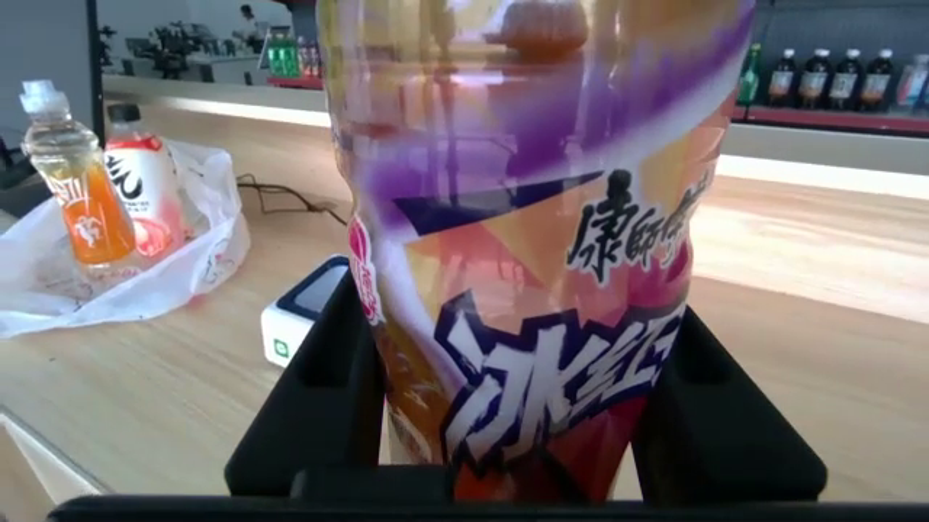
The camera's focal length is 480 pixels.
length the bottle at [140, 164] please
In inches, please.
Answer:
6.5 inches
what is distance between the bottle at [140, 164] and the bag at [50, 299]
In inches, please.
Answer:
6.7 inches
